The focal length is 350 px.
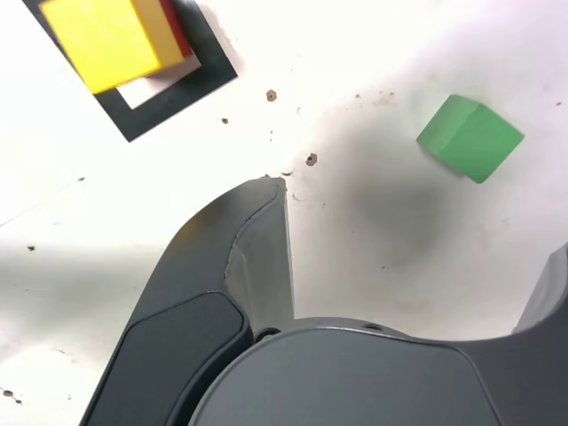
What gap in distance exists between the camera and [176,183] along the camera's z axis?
0.274 meters

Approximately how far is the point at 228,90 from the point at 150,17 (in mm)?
81

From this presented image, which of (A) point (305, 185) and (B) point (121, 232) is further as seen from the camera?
(B) point (121, 232)

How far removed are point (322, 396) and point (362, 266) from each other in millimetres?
263

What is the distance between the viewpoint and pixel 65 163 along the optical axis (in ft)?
0.878

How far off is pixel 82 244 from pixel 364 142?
0.253 metres

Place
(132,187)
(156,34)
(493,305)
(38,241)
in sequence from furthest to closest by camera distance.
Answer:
(493,305), (38,241), (132,187), (156,34)

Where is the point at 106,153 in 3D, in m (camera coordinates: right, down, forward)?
(-0.134, -0.046, 0.264)

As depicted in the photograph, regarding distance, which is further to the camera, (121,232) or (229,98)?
(121,232)

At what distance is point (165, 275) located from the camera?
0.083 metres

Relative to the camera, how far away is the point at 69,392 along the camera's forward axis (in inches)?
15.36

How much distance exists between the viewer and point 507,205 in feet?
0.916

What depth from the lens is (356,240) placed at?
11.62 inches

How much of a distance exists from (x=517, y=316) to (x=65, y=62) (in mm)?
437

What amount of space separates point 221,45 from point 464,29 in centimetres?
16.0

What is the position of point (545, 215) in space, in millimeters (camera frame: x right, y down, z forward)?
(217, 1, 282)

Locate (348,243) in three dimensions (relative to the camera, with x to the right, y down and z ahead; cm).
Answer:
(5.7, 2.6, 29.7)

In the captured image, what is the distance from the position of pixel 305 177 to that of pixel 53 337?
0.307m

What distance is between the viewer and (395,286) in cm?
31.6

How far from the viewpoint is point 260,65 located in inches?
9.25

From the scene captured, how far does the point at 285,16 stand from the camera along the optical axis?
0.728ft

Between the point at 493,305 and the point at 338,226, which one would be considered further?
the point at 493,305

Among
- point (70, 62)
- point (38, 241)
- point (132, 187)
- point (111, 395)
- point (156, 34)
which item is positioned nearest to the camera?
point (111, 395)
